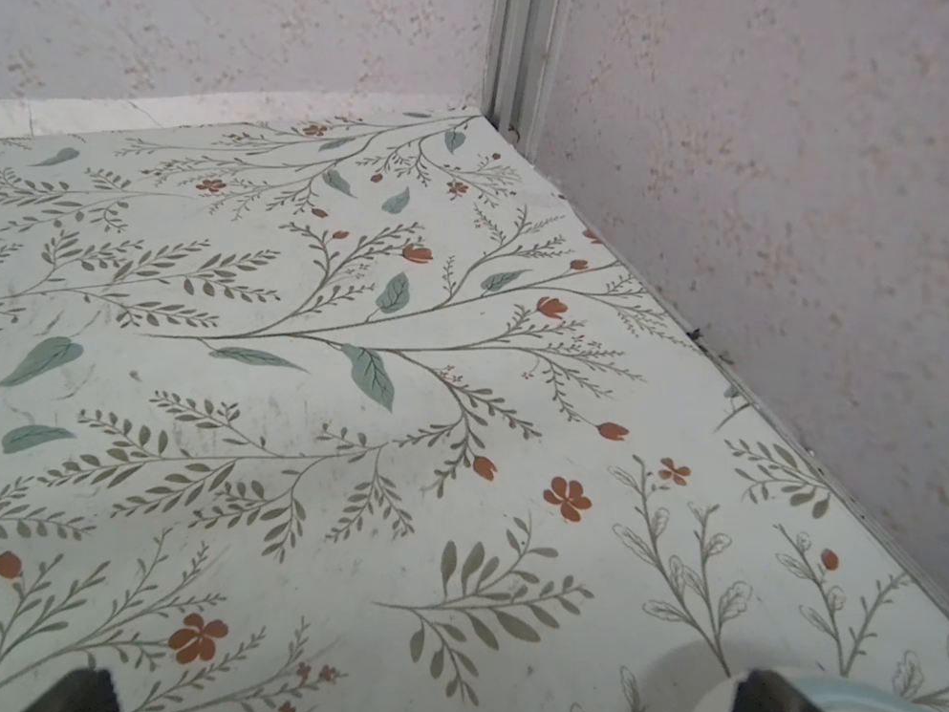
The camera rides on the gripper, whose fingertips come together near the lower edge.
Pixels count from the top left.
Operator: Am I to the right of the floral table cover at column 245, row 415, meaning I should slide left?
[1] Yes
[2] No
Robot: 1
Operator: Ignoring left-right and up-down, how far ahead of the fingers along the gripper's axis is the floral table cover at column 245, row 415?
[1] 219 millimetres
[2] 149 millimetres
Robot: 2
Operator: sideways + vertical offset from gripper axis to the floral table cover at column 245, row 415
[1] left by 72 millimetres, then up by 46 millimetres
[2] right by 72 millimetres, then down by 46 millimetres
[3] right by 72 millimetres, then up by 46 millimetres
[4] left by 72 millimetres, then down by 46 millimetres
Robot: 4
